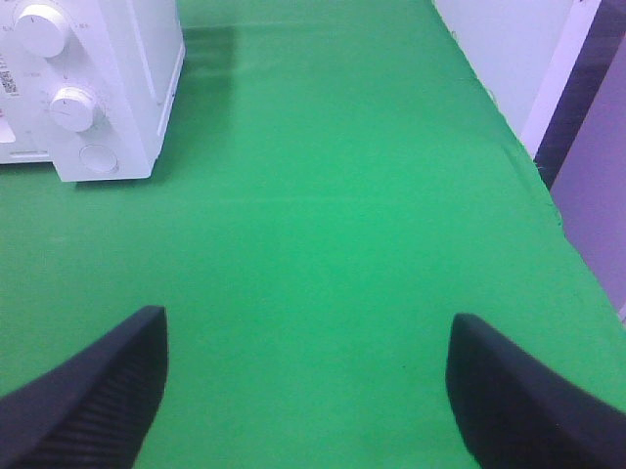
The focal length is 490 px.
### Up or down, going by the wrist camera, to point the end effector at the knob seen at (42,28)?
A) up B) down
A

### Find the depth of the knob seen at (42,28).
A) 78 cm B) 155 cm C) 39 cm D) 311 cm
C

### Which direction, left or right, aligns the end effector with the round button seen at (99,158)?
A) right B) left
B

